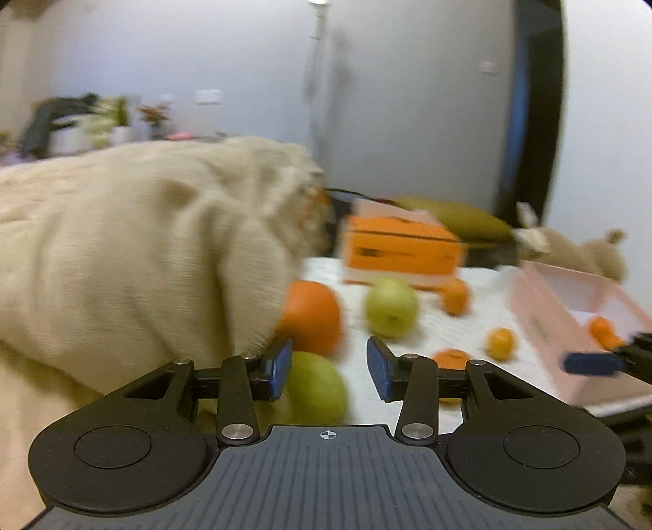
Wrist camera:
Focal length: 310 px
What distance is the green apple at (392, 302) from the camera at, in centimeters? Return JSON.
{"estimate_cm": 27.9}

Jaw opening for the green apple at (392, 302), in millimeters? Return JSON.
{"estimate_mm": 52}

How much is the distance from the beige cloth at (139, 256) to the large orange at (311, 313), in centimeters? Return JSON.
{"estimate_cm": 15.0}

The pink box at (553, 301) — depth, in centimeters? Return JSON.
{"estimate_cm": 26.4}

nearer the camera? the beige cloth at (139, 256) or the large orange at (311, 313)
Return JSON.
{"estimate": "beige cloth"}

